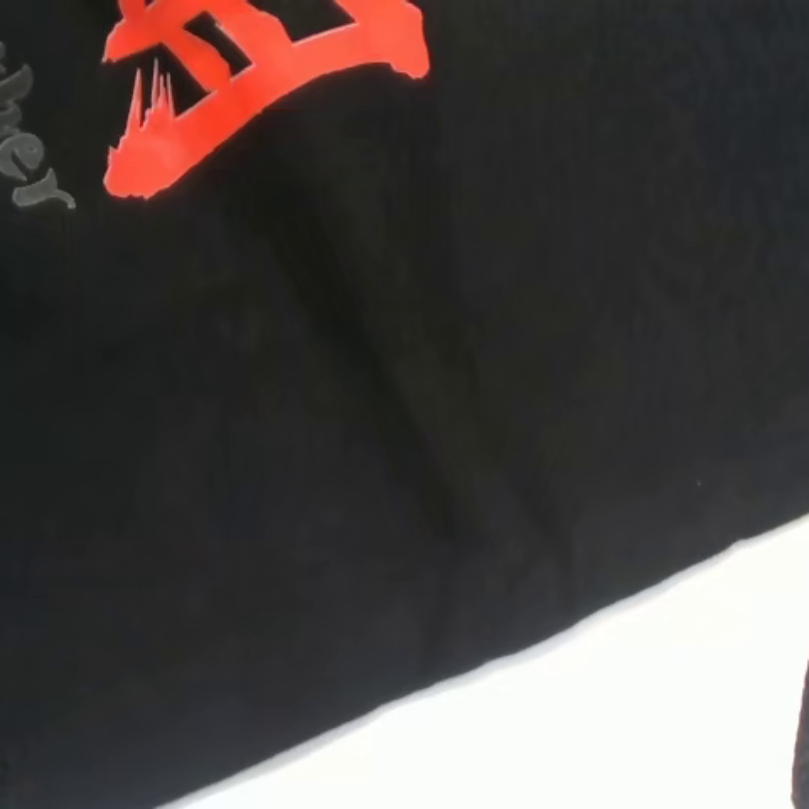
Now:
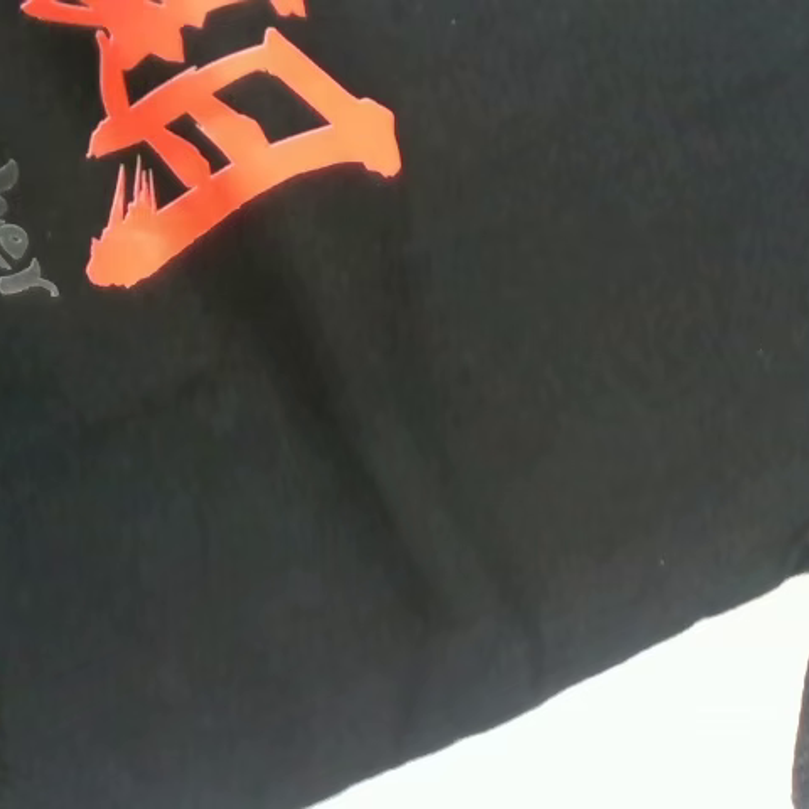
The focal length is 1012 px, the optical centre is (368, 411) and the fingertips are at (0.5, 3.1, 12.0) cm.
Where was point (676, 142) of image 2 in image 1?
[720, 41]
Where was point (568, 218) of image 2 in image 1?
[605, 122]
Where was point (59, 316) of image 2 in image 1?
[75, 229]
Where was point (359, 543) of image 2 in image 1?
[383, 466]
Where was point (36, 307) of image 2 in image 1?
[50, 220]
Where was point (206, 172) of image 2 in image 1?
[226, 75]
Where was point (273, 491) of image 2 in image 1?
[294, 411]
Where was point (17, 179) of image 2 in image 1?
[31, 85]
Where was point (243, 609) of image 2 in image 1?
[262, 531]
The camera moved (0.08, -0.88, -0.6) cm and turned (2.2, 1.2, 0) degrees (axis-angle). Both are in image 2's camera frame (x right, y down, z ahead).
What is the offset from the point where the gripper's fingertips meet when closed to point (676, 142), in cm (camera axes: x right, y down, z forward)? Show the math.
Same point in image 1: (720, 41)
Lens distortion: small
Without the rotation = (720, 41) rotated by (-2.2, -1.2, 0) degrees = (692, 87)
Shift in y = 87 − 142 = -55 px
Pixels from centre = 87 − 411 = -324 px
Depth = (focal length × move down − pixels from centre × move ahead) / shift = (1012 × (-0.88) − (-324) × (-0.6)) / (-55) = (-890.56 − 194.4) / (-55) = -1084.96 / (-55) = 19.7 cm
Right of the camera = (x − centre x) × depth / focal length = (676 − 368) × 19.7 / 1012 = 6.0 cm
Down from the camera = (y − centre y) × depth / focal length = (142 − 411) × 19.7 / 1012 = -5.2 cm
Offset = (right, down, depth) − fingertips = (6.0, -5.2, 19.7) − (0.5, 3.1, 12.0) = (5.5, -8.3, 7.7) cm
Is that point where the fingertips would close? no
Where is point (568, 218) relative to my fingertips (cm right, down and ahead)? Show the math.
Same point in image 1: (605, 122)
Lens distortion: small
Without the rotation = (605, 122) rotated by (-2.2, -1.2, 0) degrees = (580, 165)
Shift in y = 165 − 218 = -53 px
Pixels from centre = 165 − 411 = -246 px
Depth = (focal length × move down − pixels from centre × move ahead) / shift = (1012 × (-0.88) − (-246) × (-0.6)) / (-53) = (-890.56 − 147.6) / (-53) = -1038.16 / (-53) = 19.6 cm
Right of the camera = (x − centre x) × depth / focal length = (568 − 368) × 19.6 / 1012 = 3.9 cm
Down from the camera = (y − centre y) × depth / focal length = (218 − 411) × 19.6 / 1012 = -3.7 cm
Offset = (right, down, depth) − fingertips = (3.9, -3.7, 19.6) − (0.5, 3.1, 12.0) = (3.4, -6.8, 7.6) cm
Is that point where the fingertips would close? no
